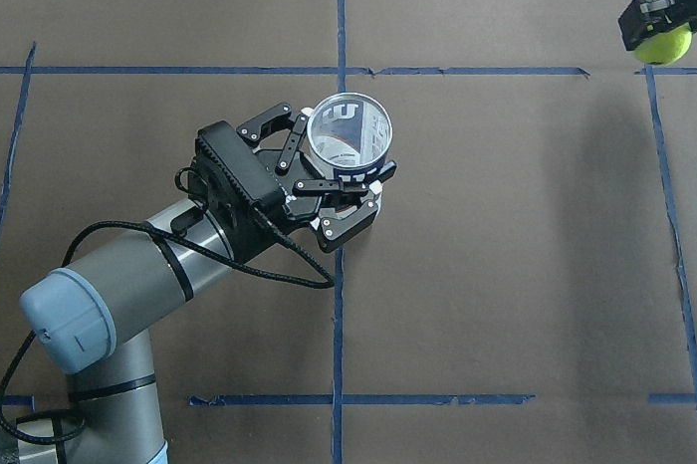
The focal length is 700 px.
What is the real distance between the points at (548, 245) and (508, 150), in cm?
12.5
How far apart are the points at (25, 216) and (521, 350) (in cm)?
59.7
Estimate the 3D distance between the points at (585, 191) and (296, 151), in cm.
39.4
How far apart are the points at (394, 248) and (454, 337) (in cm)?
12.0
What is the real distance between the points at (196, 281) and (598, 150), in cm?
53.7
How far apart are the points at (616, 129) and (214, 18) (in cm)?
53.9
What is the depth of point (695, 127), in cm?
87.0
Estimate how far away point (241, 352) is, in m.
0.773
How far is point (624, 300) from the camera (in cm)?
79.6
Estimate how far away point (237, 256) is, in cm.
57.2
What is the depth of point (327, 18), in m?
0.928
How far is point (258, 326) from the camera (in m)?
0.786
